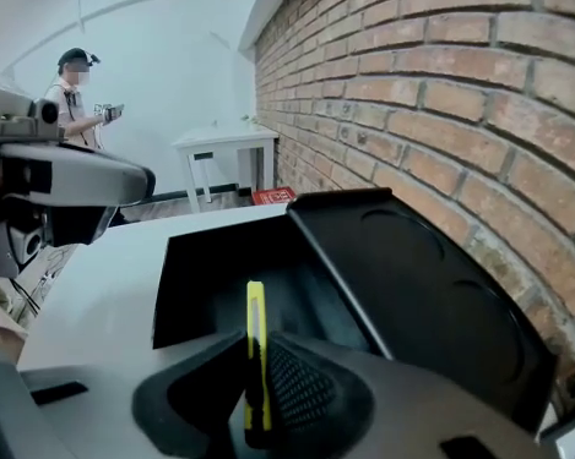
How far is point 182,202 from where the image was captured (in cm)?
175.2

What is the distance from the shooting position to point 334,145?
0.534m

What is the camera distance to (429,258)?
13.6 cm

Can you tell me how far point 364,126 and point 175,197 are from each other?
1968 millimetres

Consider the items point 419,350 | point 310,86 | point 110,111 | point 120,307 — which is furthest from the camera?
point 110,111

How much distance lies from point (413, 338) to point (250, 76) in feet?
6.441

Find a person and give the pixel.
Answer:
(77, 94)

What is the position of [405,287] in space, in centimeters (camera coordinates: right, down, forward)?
(8.1, 3.7, 11.2)

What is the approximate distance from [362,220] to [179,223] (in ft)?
0.896

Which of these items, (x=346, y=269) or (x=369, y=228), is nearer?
(x=346, y=269)

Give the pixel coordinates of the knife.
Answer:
(256, 339)

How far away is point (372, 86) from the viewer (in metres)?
0.345

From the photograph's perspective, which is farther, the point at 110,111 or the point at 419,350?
the point at 110,111

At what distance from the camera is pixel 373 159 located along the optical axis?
39.8 centimetres

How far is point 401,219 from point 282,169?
930 mm

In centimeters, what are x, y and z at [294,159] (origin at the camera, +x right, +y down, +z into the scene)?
(3.9, -32.9, 84.5)

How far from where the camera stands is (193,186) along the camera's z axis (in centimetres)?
98.0

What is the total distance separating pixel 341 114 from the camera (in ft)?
1.549

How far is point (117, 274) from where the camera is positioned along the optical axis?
7.19 inches
